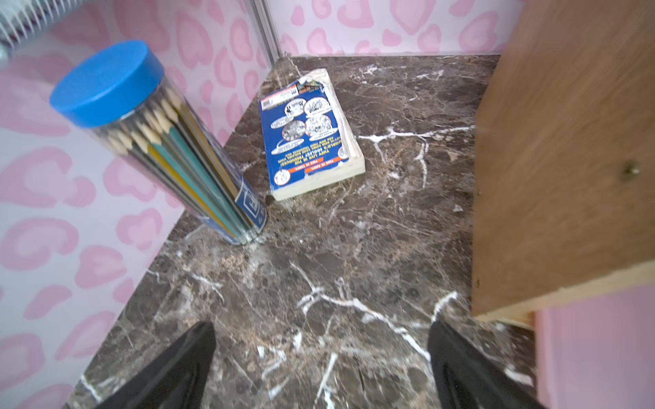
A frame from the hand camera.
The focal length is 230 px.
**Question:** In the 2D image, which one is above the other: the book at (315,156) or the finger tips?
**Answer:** In the 2D image, the book at (315,156) is above the finger tips.

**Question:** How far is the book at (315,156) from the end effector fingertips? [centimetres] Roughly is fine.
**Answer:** 24cm, roughly.

